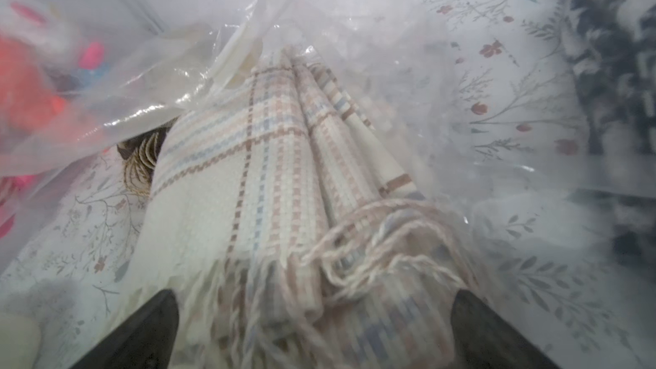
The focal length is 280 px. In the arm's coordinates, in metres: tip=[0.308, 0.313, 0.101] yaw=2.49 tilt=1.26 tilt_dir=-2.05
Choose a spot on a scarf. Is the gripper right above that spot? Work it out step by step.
Scarf: pixel (265, 162)
Going straight down, the gripper lands at: (392, 353)
Offset right in the picture ~ -0.042 m
Offset up in the picture ~ 0.086 m
Picture right, in the arm's axes = (cos(yaw), sin(yaw)) = (cos(2.49), sin(2.49)) = (-0.795, 0.606)
Picture up, in the arm's axes = (-sin(yaw), cos(yaw)) = (-0.606, -0.795)
Move = offset right * picture right + offset up * picture up = -0.042 * (-0.795, 0.606) + 0.086 * (-0.606, -0.795) = (-0.019, -0.094) m
Target = tip + move = (0.308, 0.313) + (-0.019, -0.094) = (0.289, 0.219) m
Distance to move = sqrt((-0.019)**2 + (-0.094)**2) = 0.096 m
Lined up (within 0.02 m)? 0.096 >= 0.02, so no
